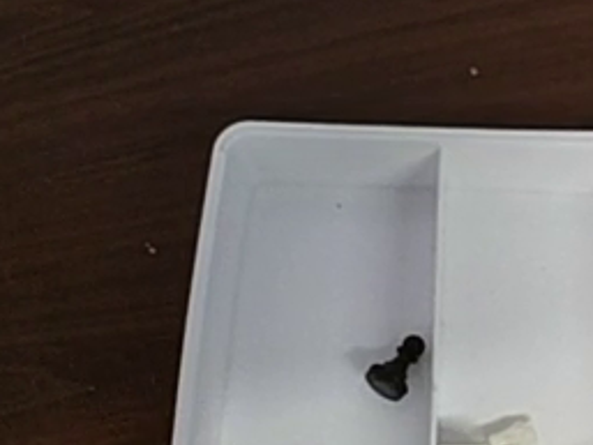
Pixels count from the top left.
Seen from the camera, the point at [148, 86] lies at a depth of 35.6 cm.
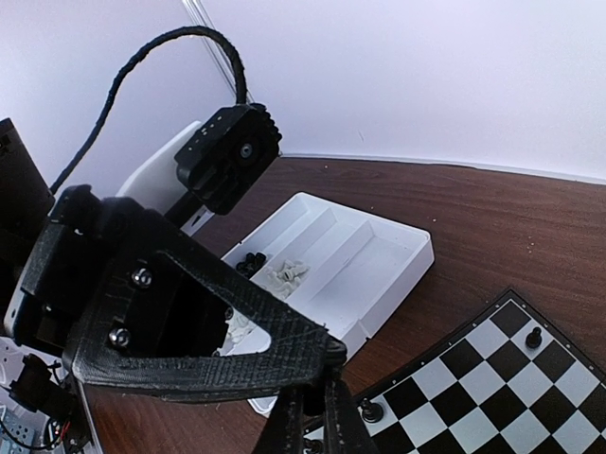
Seen from the camera, the point at [430, 47] lies at a depth of 41.7 cm.
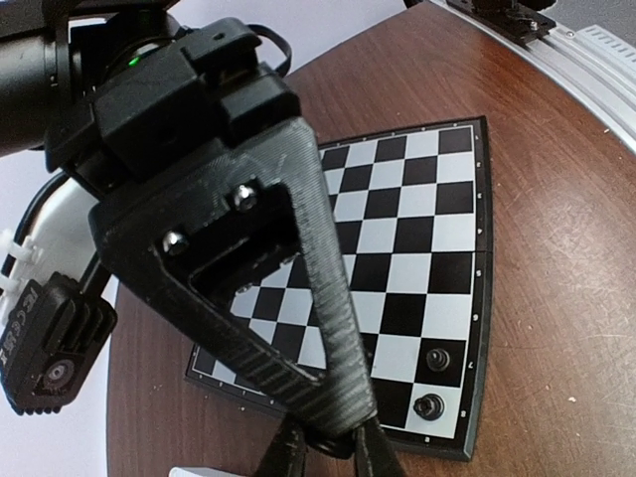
Seen from the camera, the point at [156, 107] lies at a depth of 6.5 cm.
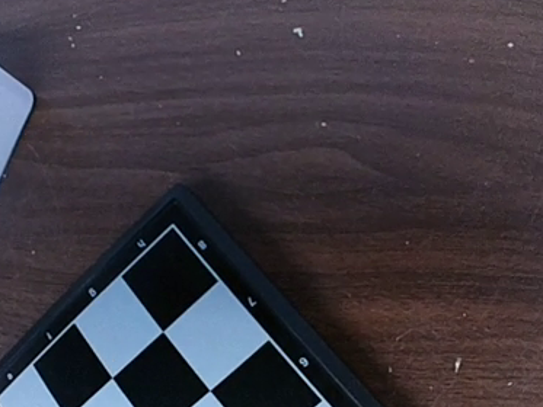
Seen from the camera, the point at [171, 31] lies at a depth of 25.8 cm.
